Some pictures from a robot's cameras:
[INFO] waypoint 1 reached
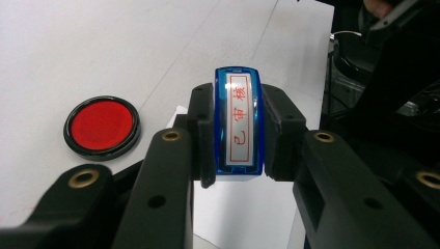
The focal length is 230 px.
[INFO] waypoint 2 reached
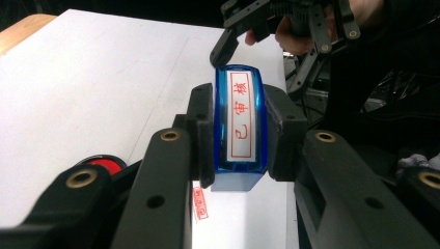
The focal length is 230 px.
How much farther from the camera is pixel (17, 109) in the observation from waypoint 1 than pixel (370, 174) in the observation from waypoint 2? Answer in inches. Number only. 6.5
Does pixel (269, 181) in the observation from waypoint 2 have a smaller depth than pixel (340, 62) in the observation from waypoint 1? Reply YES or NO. YES
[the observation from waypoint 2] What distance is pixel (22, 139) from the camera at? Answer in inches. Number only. 11.1
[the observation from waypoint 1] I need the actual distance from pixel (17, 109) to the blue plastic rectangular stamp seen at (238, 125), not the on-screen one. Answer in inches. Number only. 9.8
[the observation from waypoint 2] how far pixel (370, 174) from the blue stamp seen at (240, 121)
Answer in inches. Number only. 2.0
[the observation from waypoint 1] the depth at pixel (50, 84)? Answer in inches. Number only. 9.8
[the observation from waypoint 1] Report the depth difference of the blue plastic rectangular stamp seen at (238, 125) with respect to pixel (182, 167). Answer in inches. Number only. 1.5
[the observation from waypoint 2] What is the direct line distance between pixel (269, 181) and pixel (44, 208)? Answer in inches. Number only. 9.4
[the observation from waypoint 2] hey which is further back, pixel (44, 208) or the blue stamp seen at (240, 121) blue stamp seen at (240, 121)
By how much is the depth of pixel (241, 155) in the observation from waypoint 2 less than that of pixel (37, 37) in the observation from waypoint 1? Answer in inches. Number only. 7.3
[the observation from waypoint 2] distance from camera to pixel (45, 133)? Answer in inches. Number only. 11.4
